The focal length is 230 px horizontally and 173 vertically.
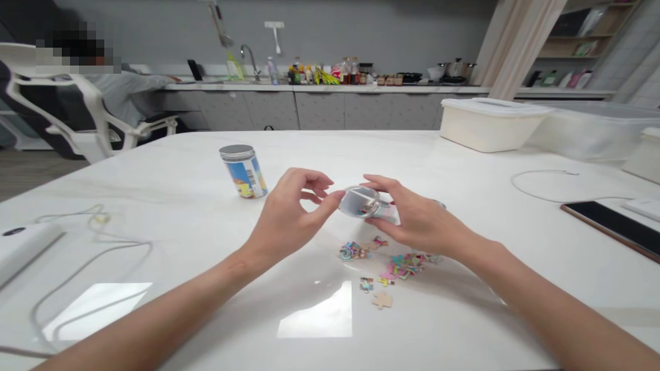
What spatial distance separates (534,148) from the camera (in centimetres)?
67.5

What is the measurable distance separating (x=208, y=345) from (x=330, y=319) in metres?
0.12

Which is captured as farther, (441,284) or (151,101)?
(151,101)

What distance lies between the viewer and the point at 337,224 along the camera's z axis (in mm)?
377

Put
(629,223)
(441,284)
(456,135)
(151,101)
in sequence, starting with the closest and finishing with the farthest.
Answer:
(441,284)
(629,223)
(456,135)
(151,101)

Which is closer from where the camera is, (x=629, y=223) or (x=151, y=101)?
(x=629, y=223)

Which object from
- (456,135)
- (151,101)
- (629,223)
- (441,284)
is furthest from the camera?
(151,101)

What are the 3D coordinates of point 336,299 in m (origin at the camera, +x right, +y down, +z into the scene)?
(0.008, 0.168, 0.248)

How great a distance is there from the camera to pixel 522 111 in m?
0.56

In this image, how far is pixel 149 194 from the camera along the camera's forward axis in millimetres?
492

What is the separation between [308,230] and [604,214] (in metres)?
0.51

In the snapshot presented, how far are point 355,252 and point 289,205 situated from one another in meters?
0.15

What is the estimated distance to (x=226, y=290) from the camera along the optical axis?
206mm

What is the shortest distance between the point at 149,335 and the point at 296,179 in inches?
7.76

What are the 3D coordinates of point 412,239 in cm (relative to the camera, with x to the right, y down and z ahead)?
(8.8, 7.6, 23.6)

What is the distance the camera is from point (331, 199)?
9.68 inches

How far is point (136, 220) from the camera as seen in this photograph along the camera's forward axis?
1.364 feet

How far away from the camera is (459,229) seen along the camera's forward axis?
22.6 centimetres

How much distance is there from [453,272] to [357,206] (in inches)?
6.46

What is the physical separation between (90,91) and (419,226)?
2.00m

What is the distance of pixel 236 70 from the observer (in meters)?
2.30

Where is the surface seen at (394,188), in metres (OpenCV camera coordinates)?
(0.071, 0.004, 0.248)
